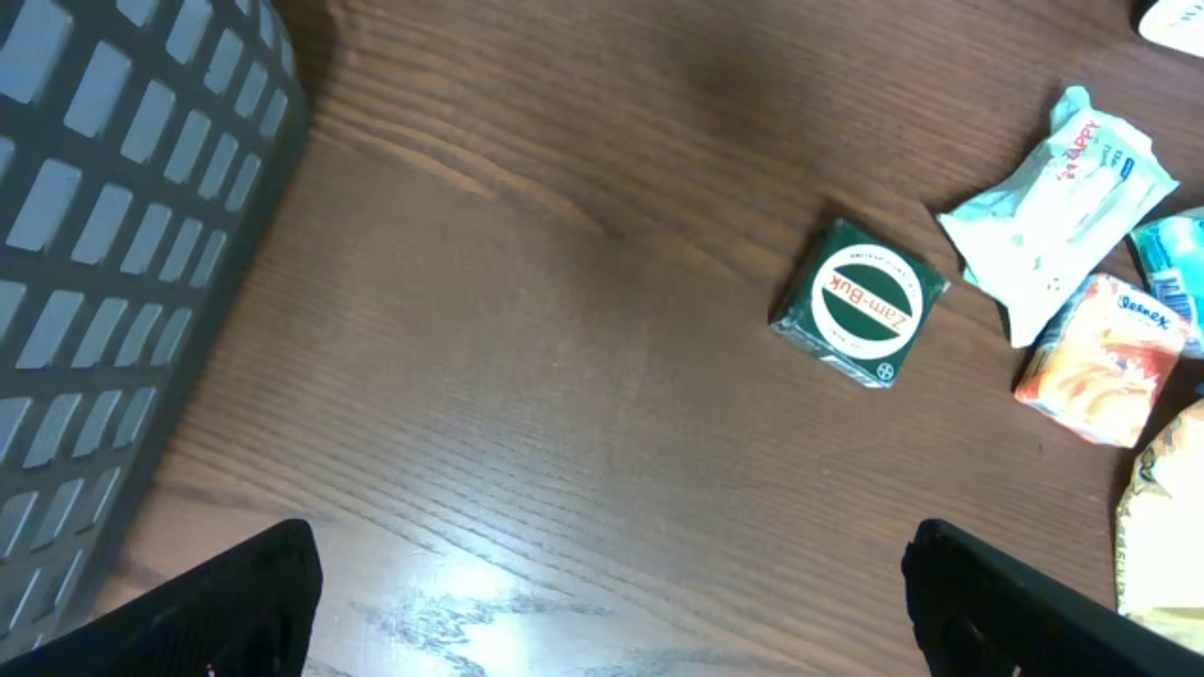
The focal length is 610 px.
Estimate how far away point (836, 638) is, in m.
0.31
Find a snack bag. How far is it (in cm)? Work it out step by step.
Location: (1105, 356)
Edge pixels: (1069, 428), (1140, 293)
Apparent size = √((1140 - 1069)² + (428 - 293)²) = 153 px
Real size ≈ 7.5 cm
Depth = focal length × real size / apparent size = 610 × 7.5 / 153 = 29.9 cm
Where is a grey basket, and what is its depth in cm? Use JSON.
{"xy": [153, 100], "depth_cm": 19.2}
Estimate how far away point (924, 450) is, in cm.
31.9
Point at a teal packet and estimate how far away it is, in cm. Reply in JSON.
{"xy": [1169, 241], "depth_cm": 31.0}
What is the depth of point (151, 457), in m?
0.29
